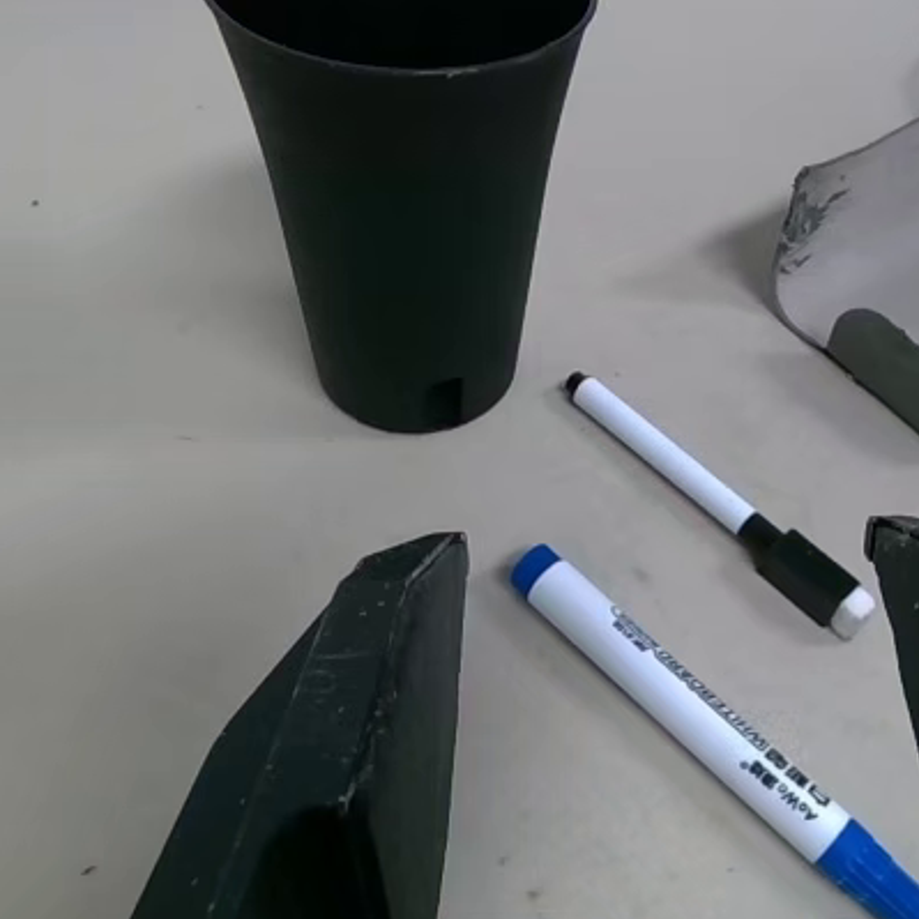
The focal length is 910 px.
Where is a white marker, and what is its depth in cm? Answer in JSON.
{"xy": [602, 629], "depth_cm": 19.9}
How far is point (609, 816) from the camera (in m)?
0.18
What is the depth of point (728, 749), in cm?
18.5
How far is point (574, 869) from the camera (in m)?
0.18
